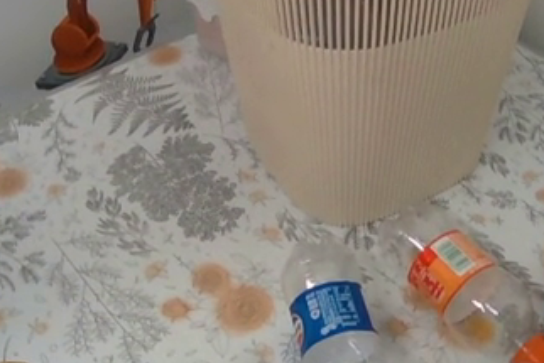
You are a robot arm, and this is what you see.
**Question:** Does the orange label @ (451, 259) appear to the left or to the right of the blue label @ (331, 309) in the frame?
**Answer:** right

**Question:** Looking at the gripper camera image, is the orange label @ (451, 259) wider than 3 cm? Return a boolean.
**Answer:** true

